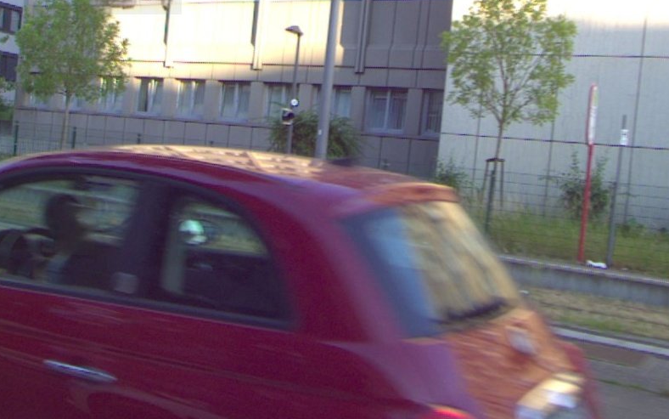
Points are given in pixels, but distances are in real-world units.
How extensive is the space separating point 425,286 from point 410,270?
0.09m

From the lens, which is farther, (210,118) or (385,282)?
(210,118)

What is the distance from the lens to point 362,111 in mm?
29731

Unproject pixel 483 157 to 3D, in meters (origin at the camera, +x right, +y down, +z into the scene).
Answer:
(4.31, -1.46, 24.61)

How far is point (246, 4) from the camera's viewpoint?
32329mm

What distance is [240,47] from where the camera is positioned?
106ft

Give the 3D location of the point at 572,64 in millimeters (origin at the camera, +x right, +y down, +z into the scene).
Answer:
(6543, -3866, 23381)

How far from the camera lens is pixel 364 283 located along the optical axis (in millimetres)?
2273

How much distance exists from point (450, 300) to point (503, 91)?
22641mm

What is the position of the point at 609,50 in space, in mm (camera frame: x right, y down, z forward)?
(7399, -4152, 22932)

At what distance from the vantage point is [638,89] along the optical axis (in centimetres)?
2259

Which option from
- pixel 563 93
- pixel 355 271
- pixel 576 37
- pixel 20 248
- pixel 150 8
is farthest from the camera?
pixel 150 8

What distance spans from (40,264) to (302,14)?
28646mm

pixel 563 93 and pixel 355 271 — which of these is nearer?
pixel 355 271

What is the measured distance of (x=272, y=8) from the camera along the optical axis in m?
31.7

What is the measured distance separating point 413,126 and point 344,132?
391cm

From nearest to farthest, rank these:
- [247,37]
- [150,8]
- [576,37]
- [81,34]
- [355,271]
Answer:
[355,271] < [576,37] < [81,34] < [247,37] < [150,8]

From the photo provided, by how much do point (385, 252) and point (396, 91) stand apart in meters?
27.4

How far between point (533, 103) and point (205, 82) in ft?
54.3

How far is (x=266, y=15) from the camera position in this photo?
31653mm

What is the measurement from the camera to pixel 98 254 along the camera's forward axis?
2960 mm

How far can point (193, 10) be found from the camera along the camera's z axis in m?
33.6

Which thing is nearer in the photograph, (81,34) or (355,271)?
(355,271)
